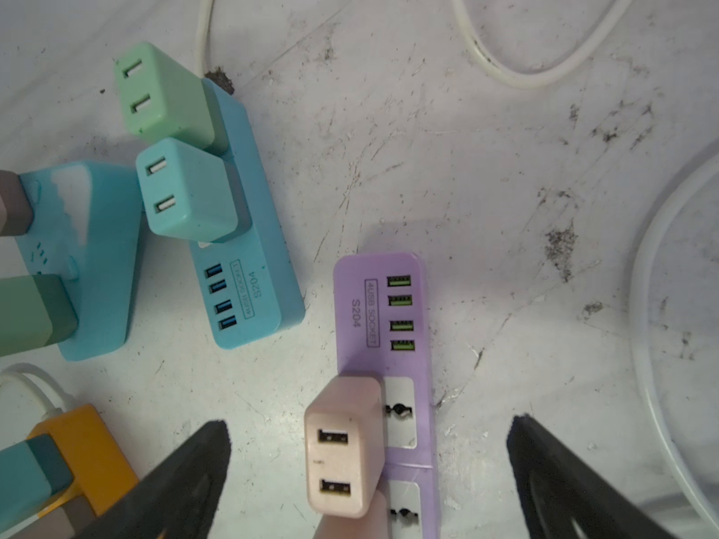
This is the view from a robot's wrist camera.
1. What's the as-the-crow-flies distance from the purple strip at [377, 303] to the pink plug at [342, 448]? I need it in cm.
6.7 centimetres.
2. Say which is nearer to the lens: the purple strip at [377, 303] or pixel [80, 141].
The purple strip at [377, 303].
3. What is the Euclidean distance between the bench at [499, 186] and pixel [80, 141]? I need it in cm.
34.0 centimetres.
